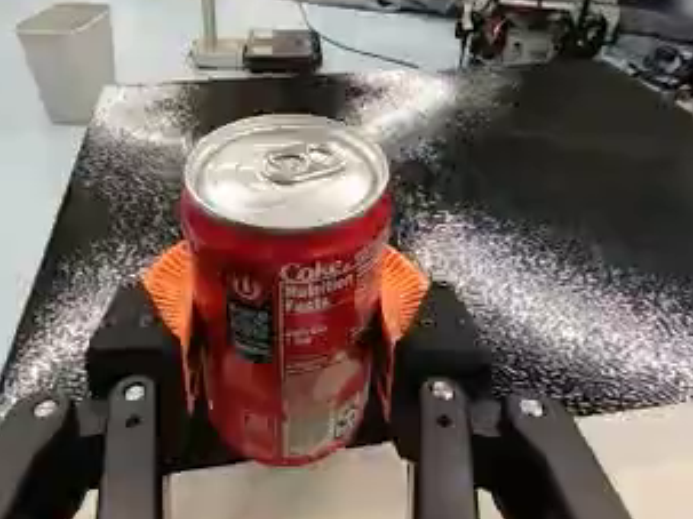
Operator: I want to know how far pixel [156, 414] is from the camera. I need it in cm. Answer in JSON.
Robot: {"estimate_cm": 12.5}
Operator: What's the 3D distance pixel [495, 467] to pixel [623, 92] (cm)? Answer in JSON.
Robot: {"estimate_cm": 43.8}
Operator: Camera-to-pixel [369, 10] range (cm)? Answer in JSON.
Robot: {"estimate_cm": 307.1}
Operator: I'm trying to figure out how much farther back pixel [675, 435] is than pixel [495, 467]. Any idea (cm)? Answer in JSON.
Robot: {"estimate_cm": 10.5}
